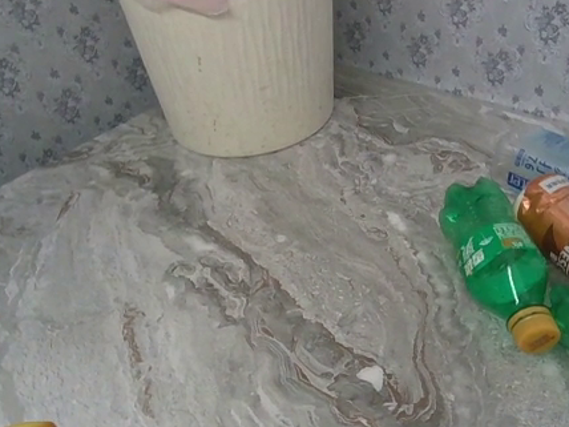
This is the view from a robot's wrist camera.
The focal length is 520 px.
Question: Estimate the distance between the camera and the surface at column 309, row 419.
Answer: 13.9 inches

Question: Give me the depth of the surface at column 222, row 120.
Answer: 23.7 inches

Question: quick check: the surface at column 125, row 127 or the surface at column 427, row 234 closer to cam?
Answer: the surface at column 427, row 234

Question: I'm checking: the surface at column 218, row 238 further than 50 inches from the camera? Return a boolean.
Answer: false

